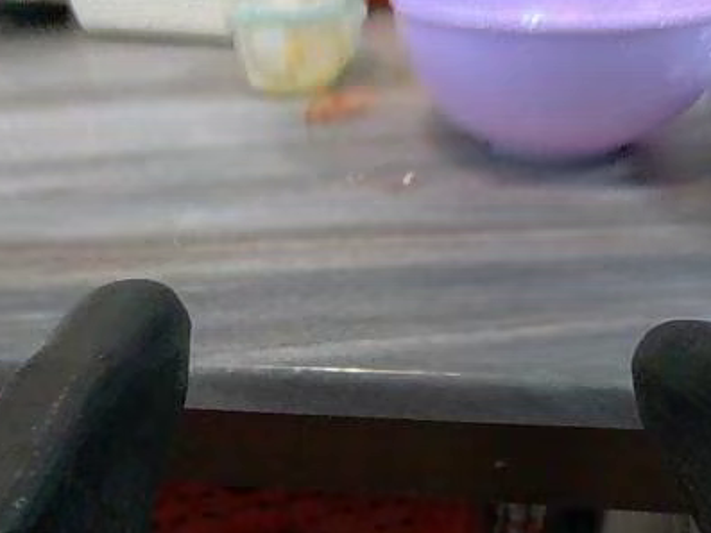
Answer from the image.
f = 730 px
Report the depth value at the spot at (529, 143). In cm, please. Digits only.
28.2
How far is the spot at (316, 201) from where the picture was taken, in cm? Digits only.
29.0
Which is the closer of the two, the spot at (335, 122) or the spot at (407, 317)?
spot at (407, 317)
